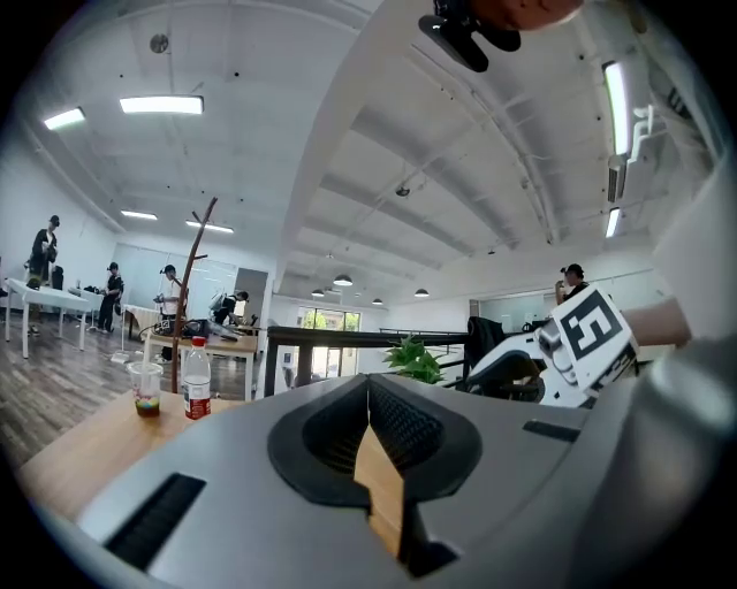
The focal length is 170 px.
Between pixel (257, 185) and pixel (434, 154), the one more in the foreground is pixel (434, 154).
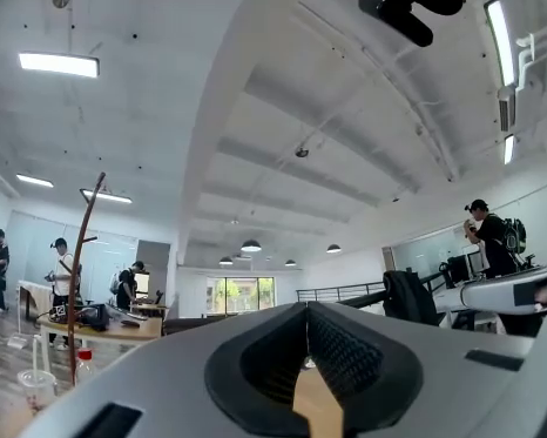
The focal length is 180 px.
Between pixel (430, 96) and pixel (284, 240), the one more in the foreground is pixel (430, 96).
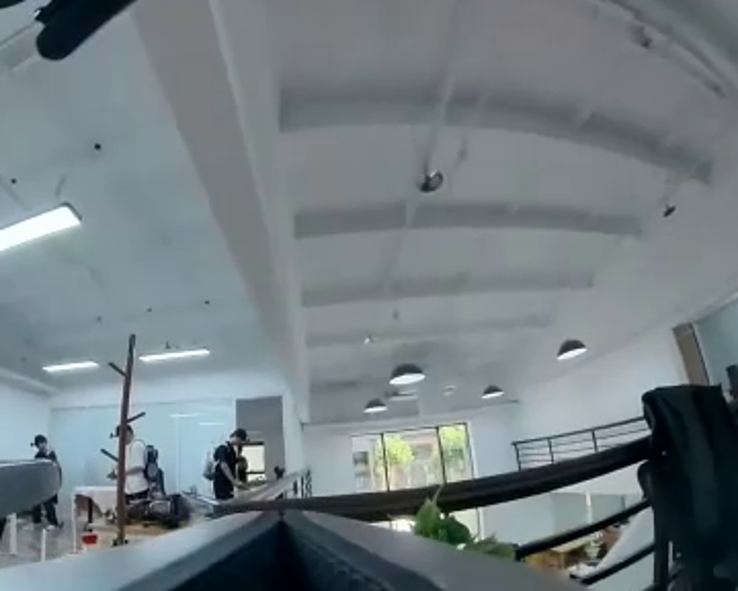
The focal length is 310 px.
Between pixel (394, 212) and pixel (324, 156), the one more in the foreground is pixel (324, 156).
